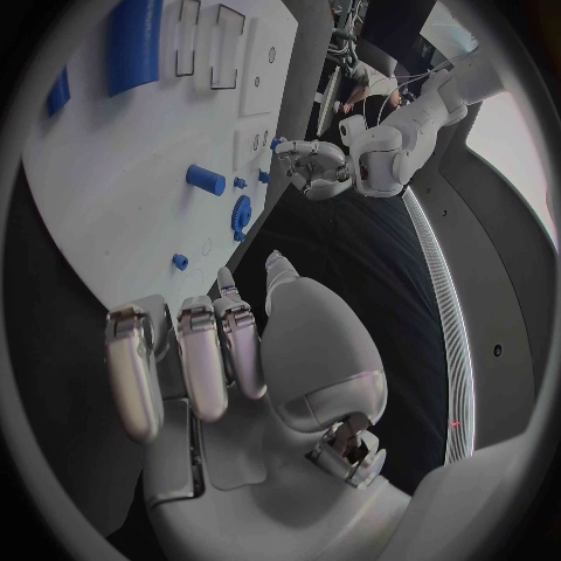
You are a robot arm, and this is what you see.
Distance of pixel (358,305) relative to pixel (410,277) (cm)?
77.6
Measure how far pixel (200,262) and pixel (394,226) are from each other. Give it in cm.
198.9
Which of pixel (268,203) or pixel (358,305) is the shorter distance from the camera?
pixel (268,203)
Estimate depth: pixel (410,277). Give it in cm.
107.1
